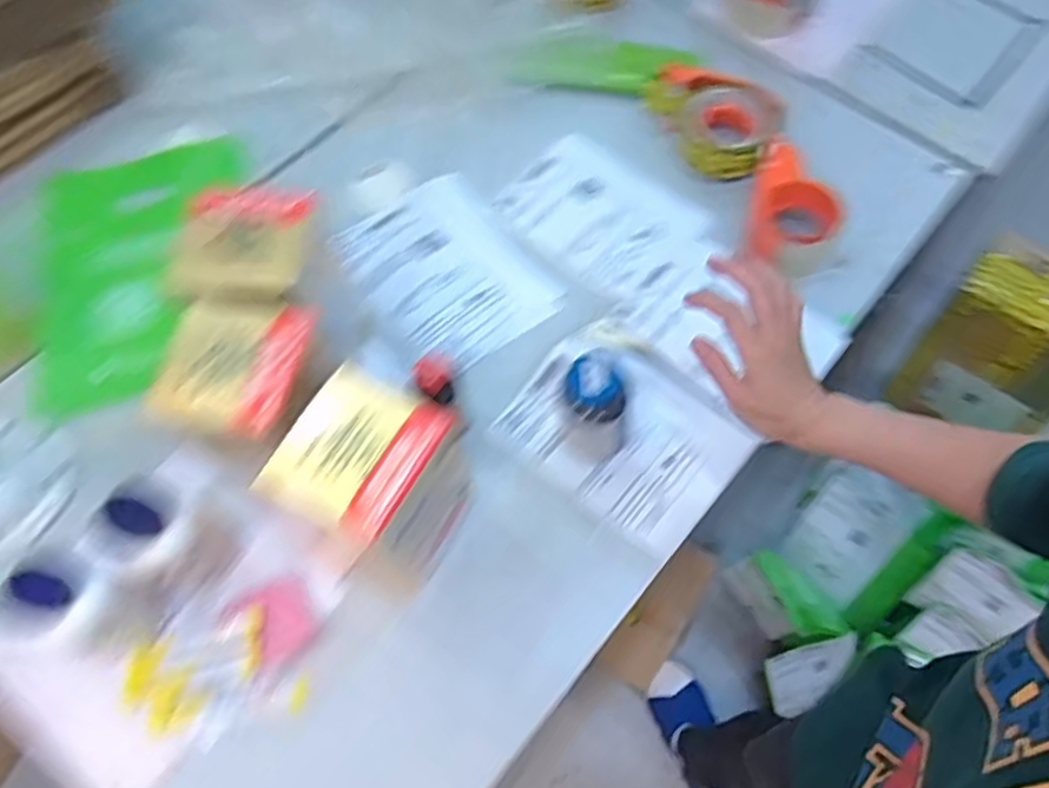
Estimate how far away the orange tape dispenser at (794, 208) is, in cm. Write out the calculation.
Opposite edges: (800, 155), (746, 249)
True span ≈ 11.2 cm
Span in the image = sqrt((800 - 746)^2 + (249 - 155)^2) = 108 px
Focal length ≈ 740 px
Depth = focal length * true span / span in the image = 740 * 11.2 / 108 = 76.7 cm
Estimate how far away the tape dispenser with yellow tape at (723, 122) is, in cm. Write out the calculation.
Opposite edges: (645, 87), (760, 161)
True span ≈ 15.2 cm
Span in the image = sqrt((760 - 645)^2 + (161 - 87)^2) = 137 px
Depth = focal length * true span / span in the image = 740 * 15.2 / 137 = 82.1 cm
